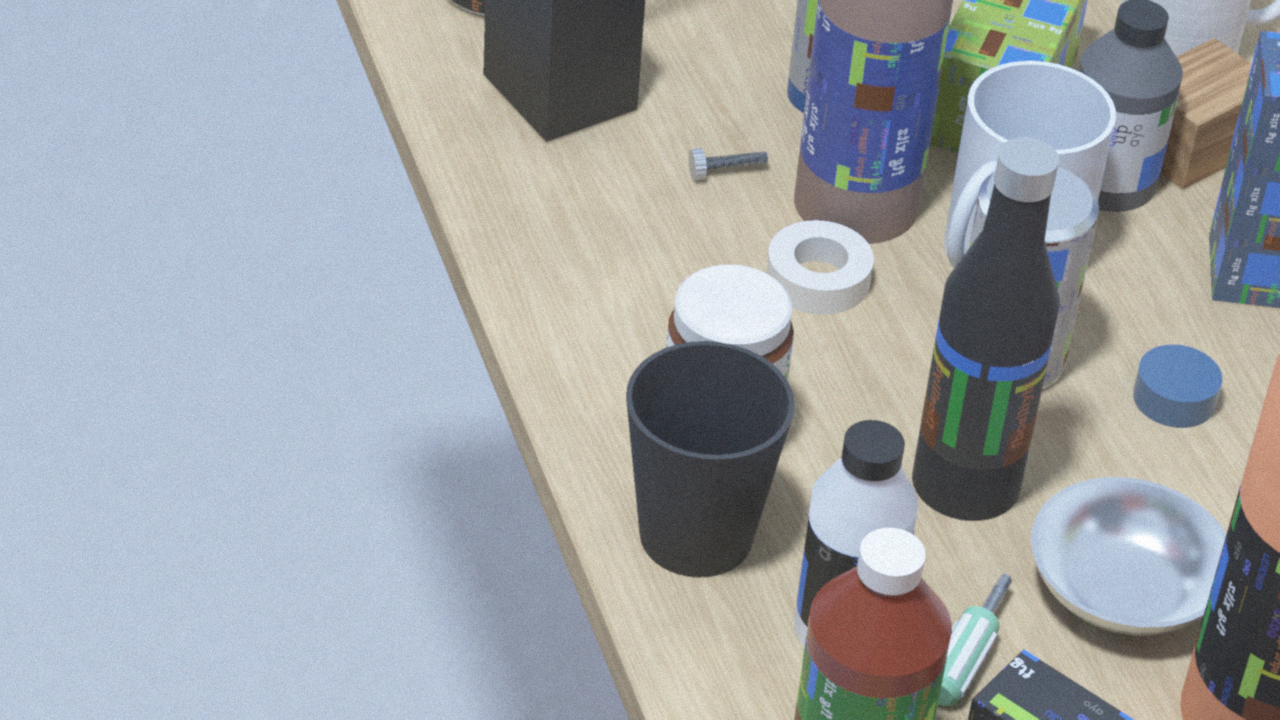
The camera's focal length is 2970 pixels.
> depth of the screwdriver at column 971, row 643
Around 1.51 m
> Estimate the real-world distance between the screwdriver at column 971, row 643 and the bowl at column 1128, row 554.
Around 0.13 m
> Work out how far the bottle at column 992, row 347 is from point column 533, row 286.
Around 0.32 m
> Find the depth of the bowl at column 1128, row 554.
Around 1.59 m
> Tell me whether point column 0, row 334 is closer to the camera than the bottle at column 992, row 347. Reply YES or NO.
NO
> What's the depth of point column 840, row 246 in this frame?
Around 1.74 m
